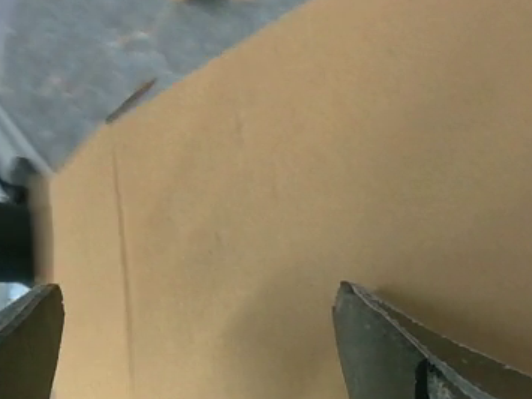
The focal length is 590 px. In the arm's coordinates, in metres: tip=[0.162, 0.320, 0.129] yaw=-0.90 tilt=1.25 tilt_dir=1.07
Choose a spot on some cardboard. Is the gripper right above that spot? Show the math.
Cardboard: pixel (450, 137)
Spot straight below the gripper: (279, 302)
Gap right in the image ≈ 0.050 m
Gap up in the image ≈ 0.039 m
Image right, in the arm's axes = (cos(yaw), sin(yaw)) = (cos(-0.90), sin(-0.90)) = (0.622, -0.783)
Image up, in the arm's axes = (-sin(yaw), cos(yaw)) = (0.783, 0.622)
Move = gap right · image right + gap up · image up = 0.050 · (0.622, -0.783) + 0.039 · (0.783, 0.622) = (0.062, -0.015) m
New position = tip + move = (0.162, 0.320) + (0.062, -0.015) = (0.224, 0.305) m
Distance to move = √(0.062² + (-0.015)²) = 0.064 m
Lined up (within 0.02 m)? 0.064 ≥ 0.02, so no
